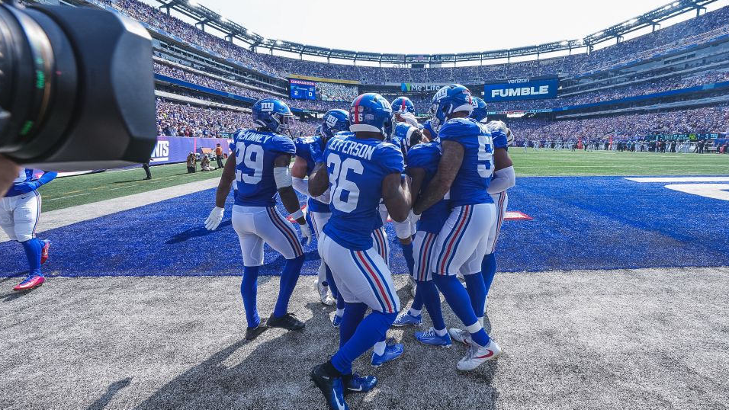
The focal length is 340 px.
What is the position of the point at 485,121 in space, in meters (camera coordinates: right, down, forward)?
(1.48, -1.02, 4.00)

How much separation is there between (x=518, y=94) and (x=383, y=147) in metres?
61.5

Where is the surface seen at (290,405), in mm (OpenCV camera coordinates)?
(-495, 1371, 2512)

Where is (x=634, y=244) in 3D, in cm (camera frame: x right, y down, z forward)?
(440, 63, 529)

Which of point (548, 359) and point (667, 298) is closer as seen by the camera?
point (548, 359)

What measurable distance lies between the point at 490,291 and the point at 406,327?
118cm

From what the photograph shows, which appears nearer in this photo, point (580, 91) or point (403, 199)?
point (403, 199)

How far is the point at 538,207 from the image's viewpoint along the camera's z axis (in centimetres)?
793

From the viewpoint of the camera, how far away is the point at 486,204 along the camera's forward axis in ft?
9.46

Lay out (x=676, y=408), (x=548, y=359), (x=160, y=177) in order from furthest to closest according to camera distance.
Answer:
(x=160, y=177) > (x=548, y=359) > (x=676, y=408)

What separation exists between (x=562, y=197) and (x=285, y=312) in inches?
332

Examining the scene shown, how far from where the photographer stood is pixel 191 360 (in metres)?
3.09

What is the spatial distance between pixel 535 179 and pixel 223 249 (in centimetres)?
1128

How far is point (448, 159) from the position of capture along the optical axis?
270cm

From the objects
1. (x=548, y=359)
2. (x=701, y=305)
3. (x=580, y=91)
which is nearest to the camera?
(x=548, y=359)

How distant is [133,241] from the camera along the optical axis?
6.33 m

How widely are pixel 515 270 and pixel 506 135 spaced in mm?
2016

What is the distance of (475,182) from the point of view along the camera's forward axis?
2.91 m

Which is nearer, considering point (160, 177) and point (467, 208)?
point (467, 208)

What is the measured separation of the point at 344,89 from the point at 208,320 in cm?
6041

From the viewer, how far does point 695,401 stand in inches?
88.4

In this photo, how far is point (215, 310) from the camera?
390 centimetres

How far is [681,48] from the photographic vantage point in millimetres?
38709
